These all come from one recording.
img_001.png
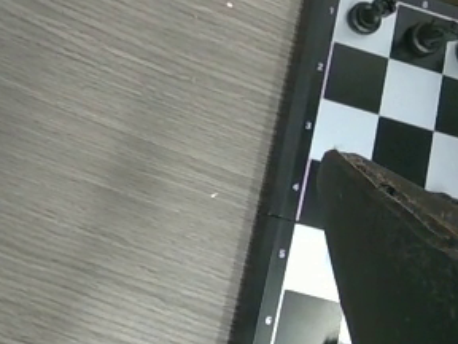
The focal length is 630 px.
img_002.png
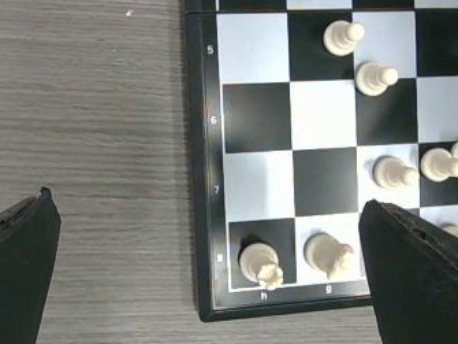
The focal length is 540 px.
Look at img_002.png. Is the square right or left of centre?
Right.
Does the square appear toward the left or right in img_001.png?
Right.
